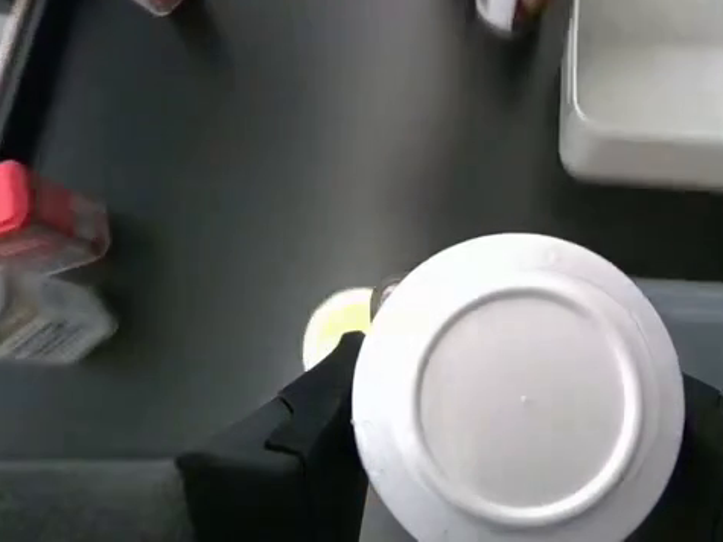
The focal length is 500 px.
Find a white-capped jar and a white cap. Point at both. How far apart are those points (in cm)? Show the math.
White-capped jar: at (22, 315), depth: about 29.7 cm
White cap: at (518, 392), depth: about 6.7 cm
Gap in the image plane: about 26.3 cm
Depth gap = 29.7 - 6.7 = 23.0 cm
Distance = sqrt(gap in the image plane^2 + depth gap^2) = sqrt(26.3^2 + 23.0^2) = 34.9 cm
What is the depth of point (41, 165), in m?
0.411
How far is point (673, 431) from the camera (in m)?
0.068
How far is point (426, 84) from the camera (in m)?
0.421
